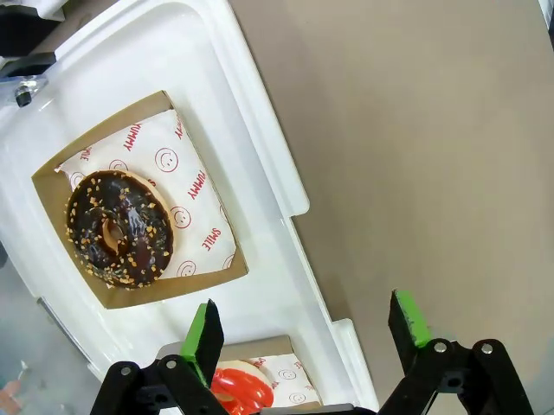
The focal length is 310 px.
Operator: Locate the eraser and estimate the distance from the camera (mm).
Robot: Not in frame
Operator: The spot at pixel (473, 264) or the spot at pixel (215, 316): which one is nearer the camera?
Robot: The spot at pixel (215, 316)
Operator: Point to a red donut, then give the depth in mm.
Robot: (238, 389), 259 millimeters
